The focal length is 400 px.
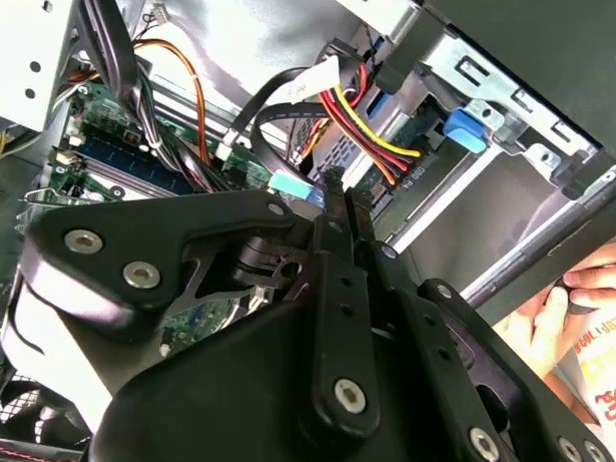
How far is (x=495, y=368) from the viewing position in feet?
0.321

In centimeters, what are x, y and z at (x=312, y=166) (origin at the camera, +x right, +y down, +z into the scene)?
(0.2, -3.8, 23.5)

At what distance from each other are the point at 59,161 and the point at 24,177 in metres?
0.028

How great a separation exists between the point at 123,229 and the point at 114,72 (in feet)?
0.392

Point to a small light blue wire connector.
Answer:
(293, 186)

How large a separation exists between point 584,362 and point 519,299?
0.493 metres

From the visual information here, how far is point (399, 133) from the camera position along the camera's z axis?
0.162 m

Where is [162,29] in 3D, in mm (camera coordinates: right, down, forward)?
(-97, -135, 263)

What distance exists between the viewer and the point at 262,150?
0.159 metres

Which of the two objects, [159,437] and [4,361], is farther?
[4,361]

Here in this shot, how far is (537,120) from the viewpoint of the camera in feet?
0.455

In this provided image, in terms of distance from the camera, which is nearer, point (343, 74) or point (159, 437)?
point (159, 437)

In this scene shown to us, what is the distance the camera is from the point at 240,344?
7.2 centimetres

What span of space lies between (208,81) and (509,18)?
0.731 feet

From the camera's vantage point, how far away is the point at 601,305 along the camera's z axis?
366 millimetres

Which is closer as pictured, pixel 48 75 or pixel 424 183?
pixel 48 75

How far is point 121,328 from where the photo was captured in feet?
0.220

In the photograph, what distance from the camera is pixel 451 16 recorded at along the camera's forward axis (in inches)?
4.44
